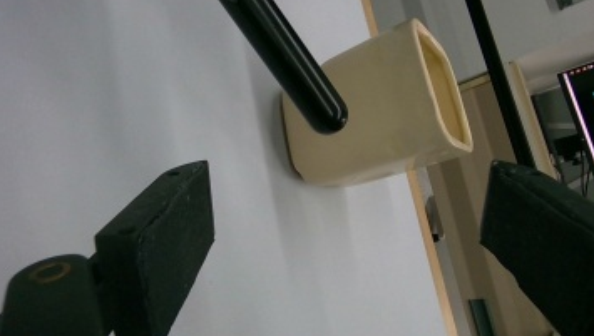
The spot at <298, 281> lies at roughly 0.24 m from the camera.
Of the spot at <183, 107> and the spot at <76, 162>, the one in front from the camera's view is the spot at <76, 162>.
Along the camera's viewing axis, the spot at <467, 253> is 1.36 m out.
